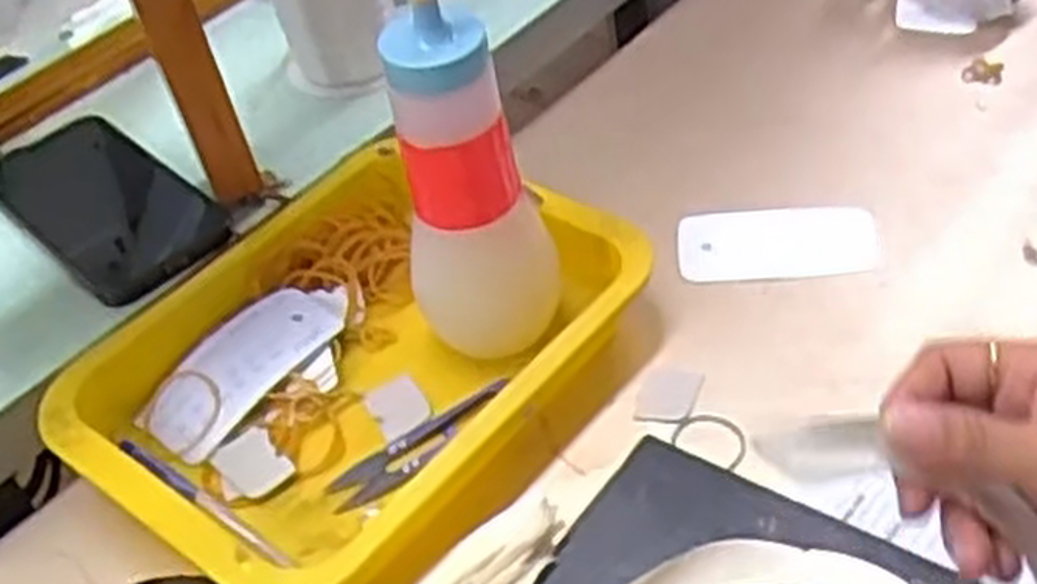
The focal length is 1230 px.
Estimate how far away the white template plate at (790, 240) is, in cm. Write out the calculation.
Edges: (676, 250), (879, 238)
Actual size parallel to the image plane ≈ 10.9 cm
Size in pixels = √((879 - 676)² + (250 - 238)²) = 203 px
Distance from the camera = focal length · actual size / size in pixels = 1230 · 10.9 / 203 = 66.0 cm
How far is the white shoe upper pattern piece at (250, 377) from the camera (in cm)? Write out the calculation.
Edges: (167, 450), (341, 288)
Actual size parallel to the image plane ≈ 11.9 cm
Size in pixels = √((341 - 167)² + (450 - 288)²) = 238 px
Distance from the camera = focal length · actual size / size in pixels = 1230 · 11.9 / 238 = 61.5 cm
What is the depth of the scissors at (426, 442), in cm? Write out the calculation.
Edges: (329, 493), (508, 381)
Actual size parallel to the image plane ≈ 9.8 cm
Size in pixels = √((508 - 329)² + (493 - 381)²) = 211 px
Distance from the camera = focal length · actual size / size in pixels = 1230 · 9.8 / 211 = 57.1 cm
